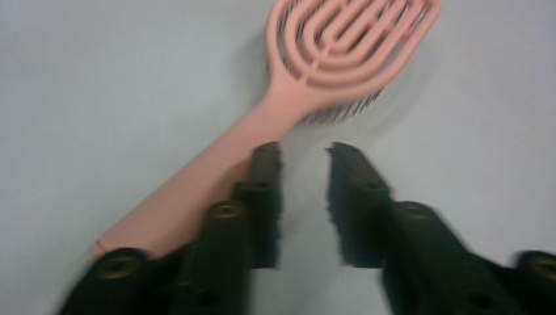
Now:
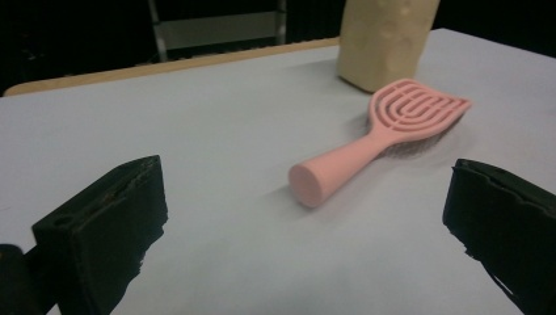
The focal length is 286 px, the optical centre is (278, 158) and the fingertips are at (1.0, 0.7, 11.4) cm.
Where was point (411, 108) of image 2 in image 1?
[340, 29]
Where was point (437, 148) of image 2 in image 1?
[377, 98]
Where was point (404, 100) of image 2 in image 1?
[330, 9]
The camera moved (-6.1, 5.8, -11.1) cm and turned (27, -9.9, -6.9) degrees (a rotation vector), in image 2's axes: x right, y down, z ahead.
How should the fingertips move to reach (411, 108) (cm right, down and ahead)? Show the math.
In image 1: (340, 29)
Lens distortion: small
With the camera's turn undone = (340, 29) rotated by (-27, 9.9, 6.9) degrees = (394, 180)
Shift in y = 180 - 108 = 72 px
Pixels from centre = 180 - 158 = 22 px
Depth = (focal length * move down - pixels from centre * move ahead) / shift = (286 * 5.8 - 22 * (-11.1)) / 72 = (1658.8 - (-244.2)) / 72 = 1903 / 72 = 26.4 cm
Right of the camera = (x - centre x) * depth / focal length = (411 - 278) * 26.4 / 286 = 12.3 cm
Down from the camera = (y - centre y) * depth / focal length = (108 - 158) * 26.4 / 286 = -4.6 cm
From the fingertips = (right, down, depth) - fingertips = (12.3, -4.6, 26.4) - (1.0, 0.7, 11.4) = (11.3, -5.3, 15.0) cm
If I closed now, would that point be between the fingertips? no
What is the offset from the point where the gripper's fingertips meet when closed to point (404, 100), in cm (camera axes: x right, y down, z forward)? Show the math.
In image 1: (330, 9)
Lens distortion: small
With the camera's turn undone = (330, 9) rotated by (-27, 9.9, 6.9) degrees = (384, 162)
Shift in y = 162 - 100 = 62 px
Pixels from centre = 162 - 158 = 4 px
Depth = (focal length * move down - pixels from centre * move ahead) / shift = (286 * 5.8 - 4 * (-11.1)) / 62 = (1658.8 - (-44.4)) / 62 = 1703.2 / 62 = 27.5 cm
Right of the camera = (x - centre x) * depth / focal length = (404 - 278) * 27.5 / 286 = 12.1 cm
Down from the camera = (y - centre y) * depth / focal length = (100 - 158) * 27.5 / 286 = -5.6 cm
From the fingertips = (right, down, depth) - fingertips = (12.1, -5.6, 27.5) - (1.0, 0.7, 11.4) = (11.1, -6.3, 16.1) cm
If I closed now, would that point be between the fingertips? no
